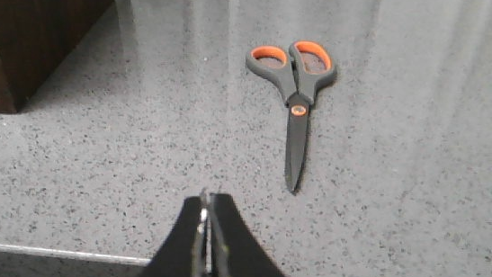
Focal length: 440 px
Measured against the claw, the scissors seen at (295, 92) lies right.
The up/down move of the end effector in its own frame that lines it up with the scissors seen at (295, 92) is 0.043 metres down.
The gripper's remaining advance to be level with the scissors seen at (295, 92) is 0.240 metres.
